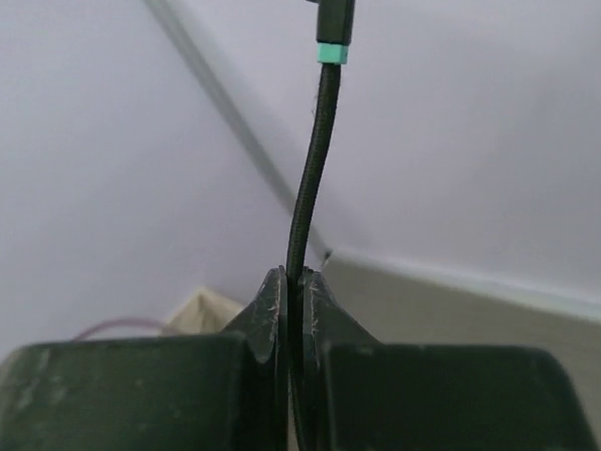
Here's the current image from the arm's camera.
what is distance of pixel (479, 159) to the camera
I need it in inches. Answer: 20.5
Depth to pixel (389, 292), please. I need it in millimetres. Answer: 857
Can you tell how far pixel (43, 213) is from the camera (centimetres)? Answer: 70.1
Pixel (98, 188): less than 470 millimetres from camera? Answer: No
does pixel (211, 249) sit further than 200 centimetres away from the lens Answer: No
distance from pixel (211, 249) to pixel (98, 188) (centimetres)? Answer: 27.2
